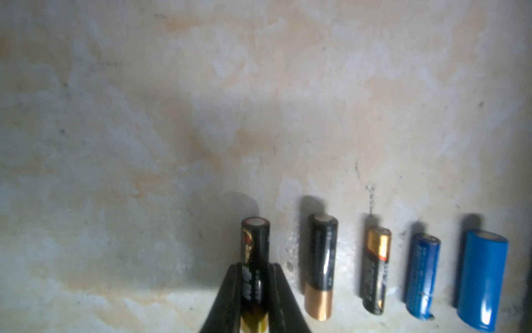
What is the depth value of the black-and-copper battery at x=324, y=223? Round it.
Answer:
9 cm
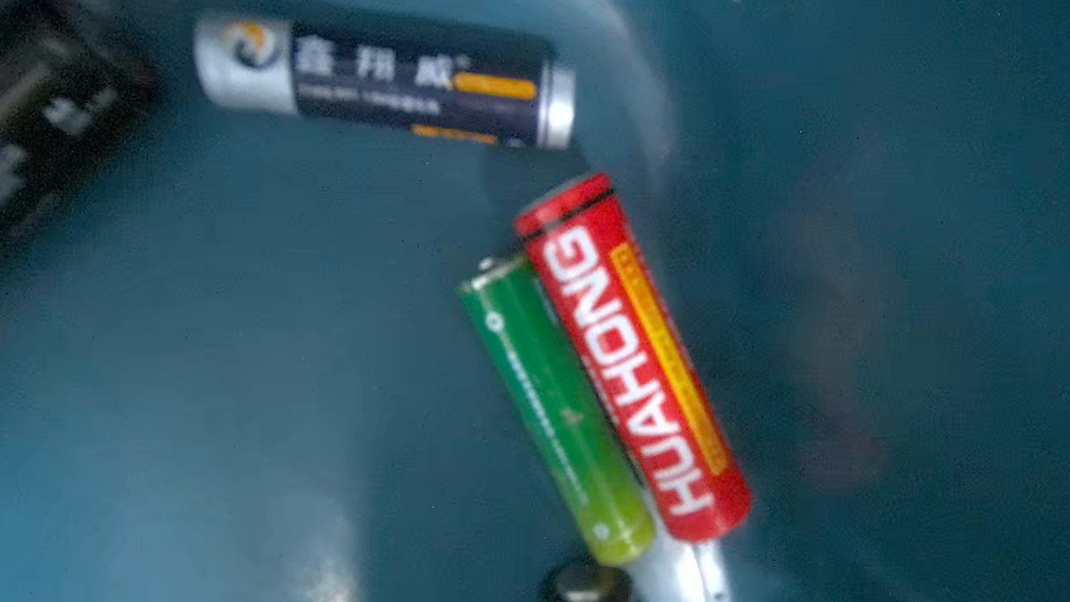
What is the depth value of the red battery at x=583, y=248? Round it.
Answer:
7 cm
